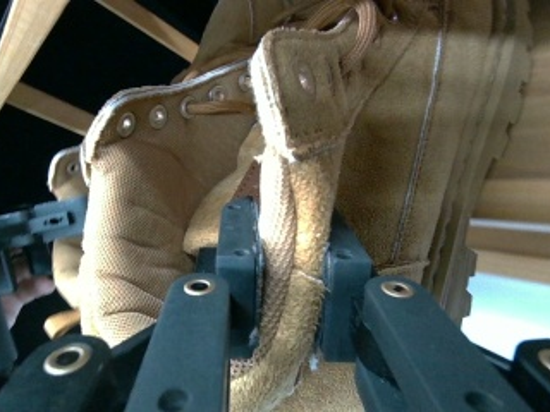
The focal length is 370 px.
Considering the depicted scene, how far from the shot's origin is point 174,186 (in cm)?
16.5

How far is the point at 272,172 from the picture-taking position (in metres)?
0.09

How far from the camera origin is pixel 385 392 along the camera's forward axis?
0.07 m

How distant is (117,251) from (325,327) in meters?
0.07

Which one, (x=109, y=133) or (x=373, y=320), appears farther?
(x=109, y=133)

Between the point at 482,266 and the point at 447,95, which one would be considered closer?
the point at 447,95

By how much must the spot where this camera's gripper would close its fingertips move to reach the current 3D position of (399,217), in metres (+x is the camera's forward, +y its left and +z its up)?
(0.034, -0.047, 0.002)

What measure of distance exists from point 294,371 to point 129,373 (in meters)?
0.04

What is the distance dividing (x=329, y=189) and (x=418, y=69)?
0.10 metres

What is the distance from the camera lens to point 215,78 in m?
0.17

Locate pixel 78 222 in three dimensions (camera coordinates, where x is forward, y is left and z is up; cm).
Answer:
(22.0, 12.1, -1.0)

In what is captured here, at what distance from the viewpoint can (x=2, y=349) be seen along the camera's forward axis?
0.765 ft

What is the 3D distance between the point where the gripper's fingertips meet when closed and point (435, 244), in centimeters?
7.4

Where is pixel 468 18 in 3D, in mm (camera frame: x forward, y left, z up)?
(162, -80, 79)

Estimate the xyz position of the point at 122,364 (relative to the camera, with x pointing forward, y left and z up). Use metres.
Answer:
(0.061, 0.026, -0.027)

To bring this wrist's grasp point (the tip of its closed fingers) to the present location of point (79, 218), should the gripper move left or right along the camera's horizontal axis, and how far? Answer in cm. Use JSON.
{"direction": "left", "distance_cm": 12.0}

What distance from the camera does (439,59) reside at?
154 millimetres

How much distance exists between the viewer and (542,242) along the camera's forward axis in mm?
317

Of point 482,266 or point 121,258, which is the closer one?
point 121,258

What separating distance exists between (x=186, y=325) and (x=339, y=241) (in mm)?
41

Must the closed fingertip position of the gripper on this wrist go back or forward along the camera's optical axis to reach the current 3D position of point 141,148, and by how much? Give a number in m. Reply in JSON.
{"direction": "forward", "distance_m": 0.037}

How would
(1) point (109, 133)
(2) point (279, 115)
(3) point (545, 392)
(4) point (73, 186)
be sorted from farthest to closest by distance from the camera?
1. (4) point (73, 186)
2. (1) point (109, 133)
3. (2) point (279, 115)
4. (3) point (545, 392)

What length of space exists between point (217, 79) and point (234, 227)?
0.11 metres

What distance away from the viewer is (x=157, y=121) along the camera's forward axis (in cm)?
15.5

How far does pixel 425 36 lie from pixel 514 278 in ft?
0.82

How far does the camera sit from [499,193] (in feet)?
0.57

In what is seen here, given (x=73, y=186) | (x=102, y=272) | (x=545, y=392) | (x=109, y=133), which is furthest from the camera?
(x=73, y=186)
